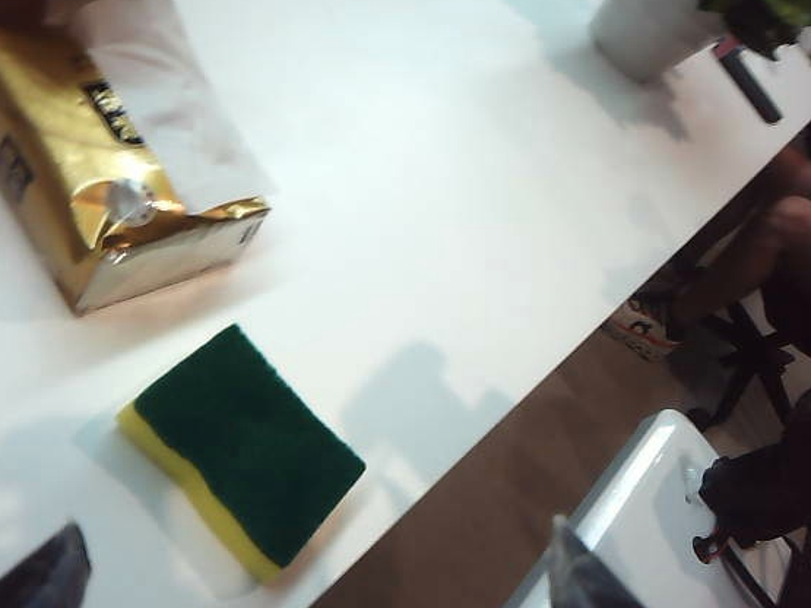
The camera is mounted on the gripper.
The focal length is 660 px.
To centre the tissue pack in view, should the wrist camera pan left or right?
Options: left | right
left
If a horizontal line swept down the image from its top edge, which would it touch first, the sponge or the tissue pack?
Options: the tissue pack | the sponge
the tissue pack
If you faced the camera, which of your ears, left or right, would be nearer to the tissue pack?
Options: left | right
right
Compared with the spot now at the image centre, does the sponge slip out of the picture later or earlier when the camera turns right?
Options: earlier | later
earlier
Assuming x increases rightward, does the sponge have a smaller x-coordinate than the image's centre pixel?
Options: yes | no
yes
